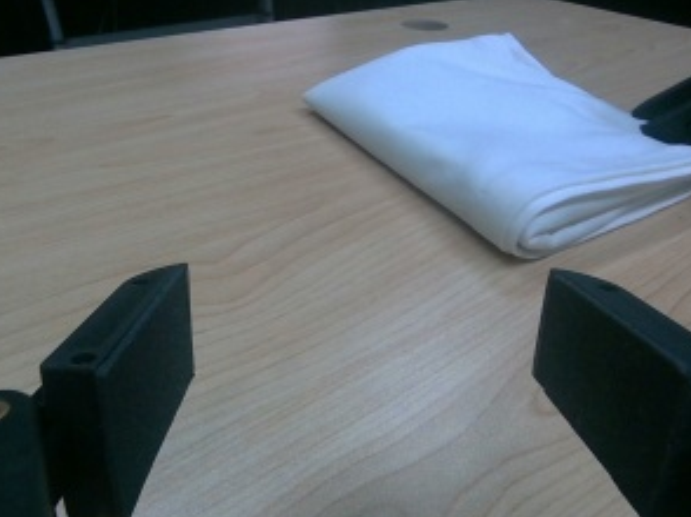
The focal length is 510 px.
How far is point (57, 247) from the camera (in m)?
0.22
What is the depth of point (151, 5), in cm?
173.3
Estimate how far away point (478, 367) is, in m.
0.17
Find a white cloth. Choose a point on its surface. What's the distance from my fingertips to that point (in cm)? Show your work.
Where the fingertips would meet: pixel (358, 290), depth ≈ 11.4 cm
White cloth: pixel (537, 160), depth ≈ 22.2 cm
Ahead = object depth - fingertip depth = 22.2 - 11.4 = 10.8 cm
Right of the fingertips ≈ 8.7 cm
Down from the fingertips ≈ -4.9 cm
Total distance = √(ahead² + right² + down²) = √(10.8² + 8.7² + (-4.9)²) = 14.7 cm
